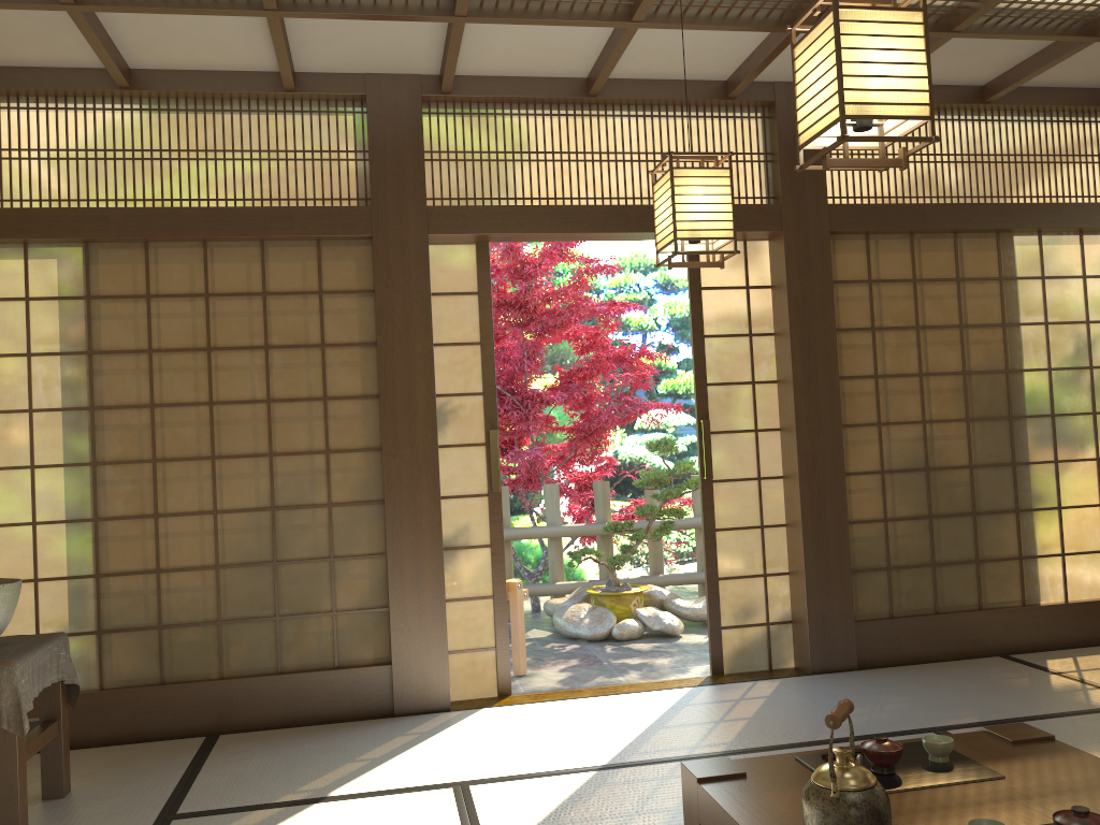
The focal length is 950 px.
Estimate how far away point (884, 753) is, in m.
2.31
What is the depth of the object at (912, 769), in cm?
238.0
